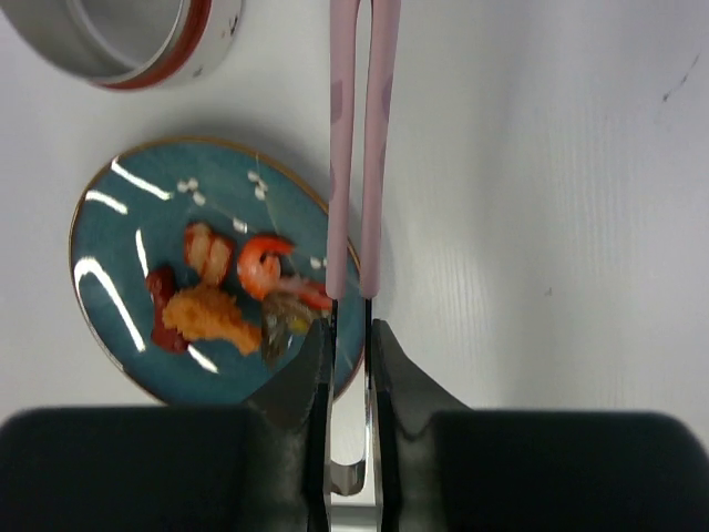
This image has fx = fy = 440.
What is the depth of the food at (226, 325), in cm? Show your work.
Physical span ≈ 6.4 cm
Edge pixels: (171, 298), (259, 342)
Span in the image = √((259 − 171)² + (342 − 298)²) = 98 px
Depth = focal length × physical span ÷ span in the image = 440 × 6.4 ÷ 98 = 28.7 cm
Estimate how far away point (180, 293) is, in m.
0.286
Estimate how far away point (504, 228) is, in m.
0.263
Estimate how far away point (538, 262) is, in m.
0.266
